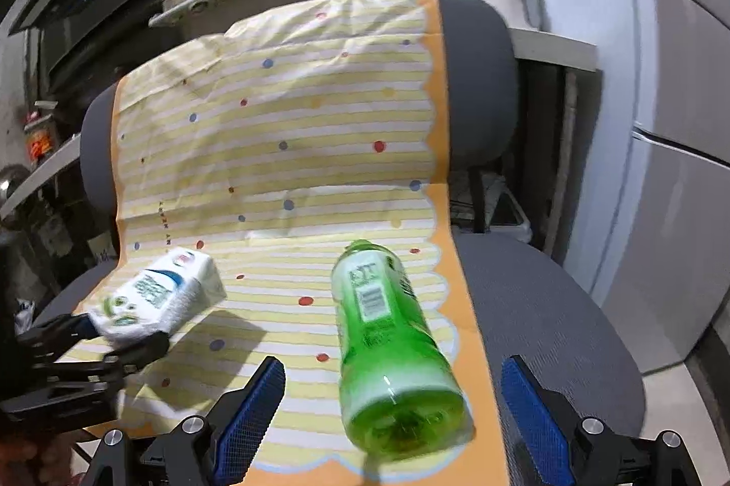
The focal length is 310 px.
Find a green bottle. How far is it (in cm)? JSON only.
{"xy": [388, 338], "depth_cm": 17.2}
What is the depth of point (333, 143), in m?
0.367
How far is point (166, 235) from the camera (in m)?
0.427
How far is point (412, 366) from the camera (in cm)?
15.1
